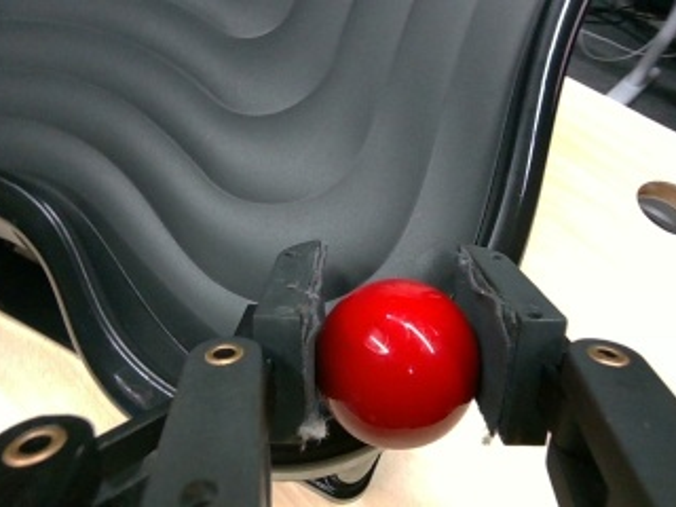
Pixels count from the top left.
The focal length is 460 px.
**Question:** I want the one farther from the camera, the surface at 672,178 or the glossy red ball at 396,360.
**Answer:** The surface at 672,178.

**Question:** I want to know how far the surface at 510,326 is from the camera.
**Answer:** 3.0 inches.

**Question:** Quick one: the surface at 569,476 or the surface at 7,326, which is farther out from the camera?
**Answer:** The surface at 7,326.

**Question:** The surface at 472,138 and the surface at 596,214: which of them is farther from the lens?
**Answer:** The surface at 596,214.

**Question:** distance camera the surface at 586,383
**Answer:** 2.5 inches.

